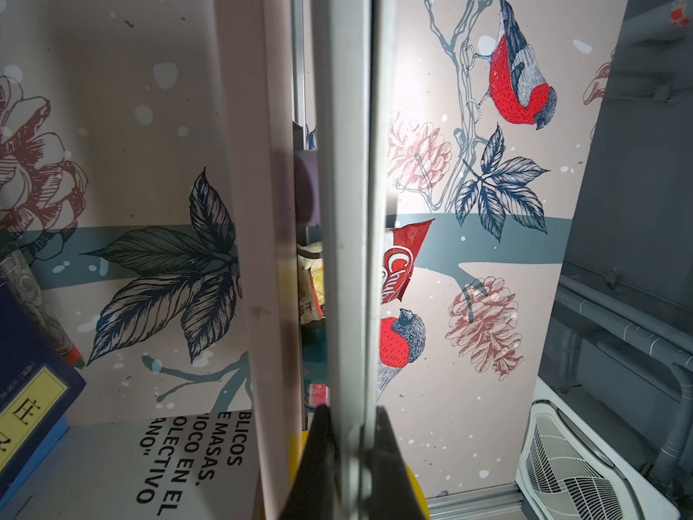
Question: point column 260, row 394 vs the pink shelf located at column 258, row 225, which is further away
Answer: Point column 260, row 394

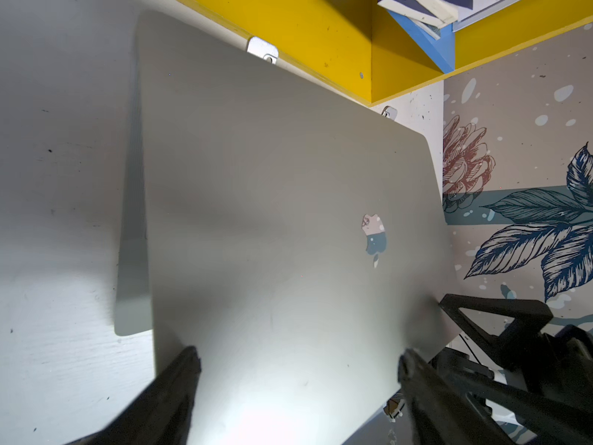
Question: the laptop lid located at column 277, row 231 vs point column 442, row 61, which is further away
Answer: Point column 442, row 61

